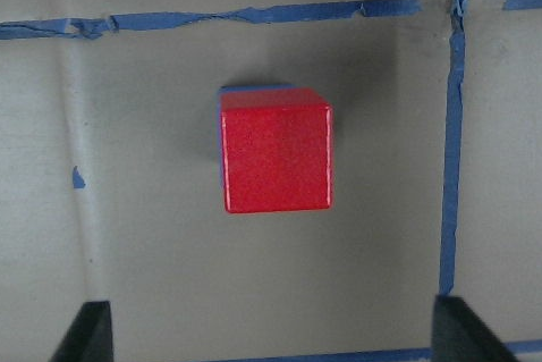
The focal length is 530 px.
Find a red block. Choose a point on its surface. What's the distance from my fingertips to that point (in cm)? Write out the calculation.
Where the fingertips would meet: at (269, 310), depth ≈ 16.0 cm
Red block: at (276, 153), depth ≈ 25.5 cm
Ahead = object depth − fingertip depth = 25.5 − 16.0 = 9.5 cm
Right of the fingertips ≈ 1.0 cm
Down from the fingertips ≈ -4.2 cm
Total distance = √(ahead² + right² + down²) = √(9.5² + 1.0² + (-4.2)²) = 10.4 cm
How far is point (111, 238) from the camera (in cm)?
36.5
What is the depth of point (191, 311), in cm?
37.9
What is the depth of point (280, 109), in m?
0.250
